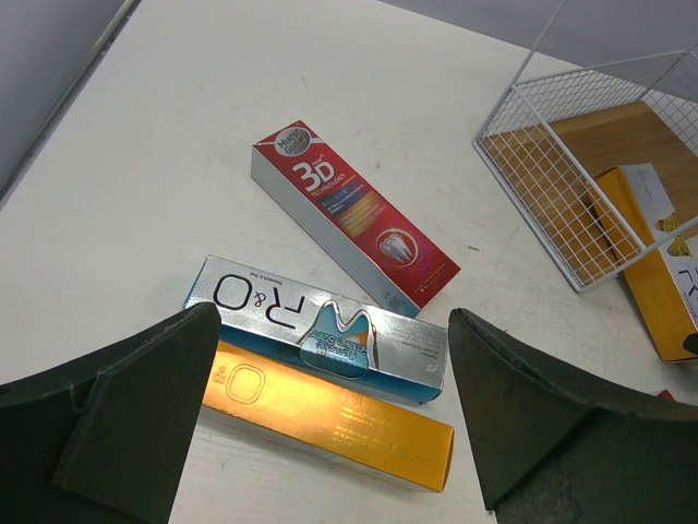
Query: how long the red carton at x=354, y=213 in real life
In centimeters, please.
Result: 19.1
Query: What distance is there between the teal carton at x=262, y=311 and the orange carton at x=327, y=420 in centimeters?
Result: 8.4
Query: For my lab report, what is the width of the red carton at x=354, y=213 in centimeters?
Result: 6.6
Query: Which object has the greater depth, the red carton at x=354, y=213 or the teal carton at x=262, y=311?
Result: red carton
